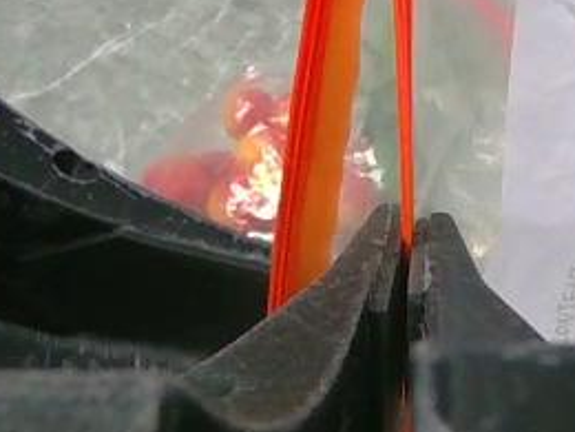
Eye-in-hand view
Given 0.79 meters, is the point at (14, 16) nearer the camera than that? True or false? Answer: true
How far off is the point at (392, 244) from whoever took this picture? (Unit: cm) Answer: About 12.3 centimeters.
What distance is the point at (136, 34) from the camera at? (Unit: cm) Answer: Estimated at 53.6 centimeters.
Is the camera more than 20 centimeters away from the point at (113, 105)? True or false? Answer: true
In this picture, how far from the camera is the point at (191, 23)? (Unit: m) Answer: About 0.522 meters from the camera.
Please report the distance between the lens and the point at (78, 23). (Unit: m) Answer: Estimated at 0.556 meters.
